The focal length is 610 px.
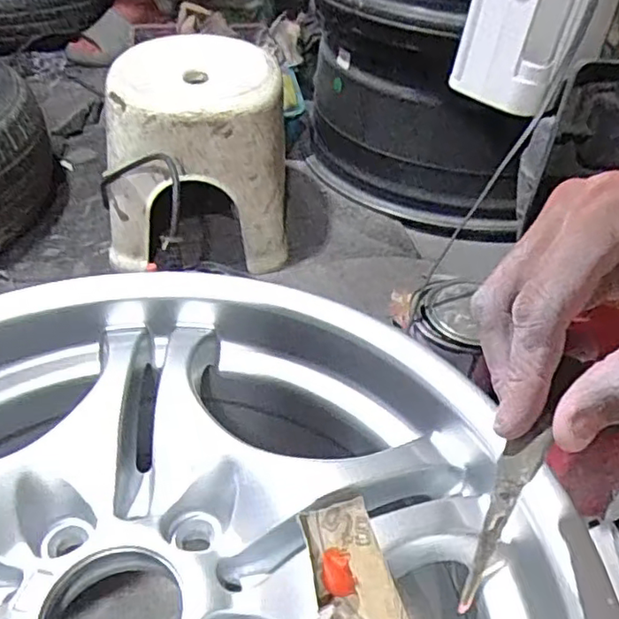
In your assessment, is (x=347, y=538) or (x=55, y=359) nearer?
(x=347, y=538)

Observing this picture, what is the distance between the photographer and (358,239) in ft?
2.947

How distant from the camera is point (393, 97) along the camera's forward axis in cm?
86.5

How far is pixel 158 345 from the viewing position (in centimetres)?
45.7

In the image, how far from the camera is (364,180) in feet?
3.144

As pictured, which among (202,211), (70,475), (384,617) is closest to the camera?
(384,617)

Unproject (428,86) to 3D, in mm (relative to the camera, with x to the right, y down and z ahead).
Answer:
(161, -302, 829)

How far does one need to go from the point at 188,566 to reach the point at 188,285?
20.2 cm

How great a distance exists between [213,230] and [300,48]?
456 millimetres

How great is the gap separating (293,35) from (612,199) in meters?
1.052

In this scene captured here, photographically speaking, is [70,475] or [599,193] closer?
[599,193]

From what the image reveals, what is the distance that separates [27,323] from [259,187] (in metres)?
0.397

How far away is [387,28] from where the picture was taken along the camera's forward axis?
0.794 metres

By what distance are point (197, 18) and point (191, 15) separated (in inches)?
0.55

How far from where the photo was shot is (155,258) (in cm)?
81.4

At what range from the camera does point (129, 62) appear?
817 mm

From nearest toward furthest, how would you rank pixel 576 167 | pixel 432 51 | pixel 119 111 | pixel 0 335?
pixel 0 335 < pixel 576 167 < pixel 119 111 < pixel 432 51

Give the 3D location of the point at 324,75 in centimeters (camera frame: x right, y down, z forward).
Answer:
(2.4, -35.8, 93.8)

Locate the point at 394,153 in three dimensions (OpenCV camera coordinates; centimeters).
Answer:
(12.7, -23.3, 91.3)

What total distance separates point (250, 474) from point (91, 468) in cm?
9.4

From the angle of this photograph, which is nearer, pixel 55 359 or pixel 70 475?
pixel 70 475

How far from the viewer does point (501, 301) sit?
0.244 m

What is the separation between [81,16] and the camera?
1281 mm
